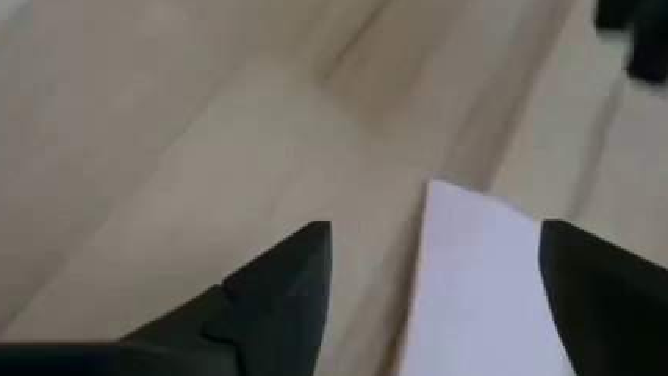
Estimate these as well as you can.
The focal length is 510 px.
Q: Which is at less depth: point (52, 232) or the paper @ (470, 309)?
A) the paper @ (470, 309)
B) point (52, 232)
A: B) point (52, 232)
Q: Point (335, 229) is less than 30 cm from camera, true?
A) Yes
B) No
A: A) Yes
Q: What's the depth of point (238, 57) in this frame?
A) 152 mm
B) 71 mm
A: A) 152 mm
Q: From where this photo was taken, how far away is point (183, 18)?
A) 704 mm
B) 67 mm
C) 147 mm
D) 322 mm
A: C) 147 mm
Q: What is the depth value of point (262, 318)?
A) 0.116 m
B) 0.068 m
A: B) 0.068 m
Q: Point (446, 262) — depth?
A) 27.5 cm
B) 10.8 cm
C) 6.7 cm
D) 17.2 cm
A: D) 17.2 cm
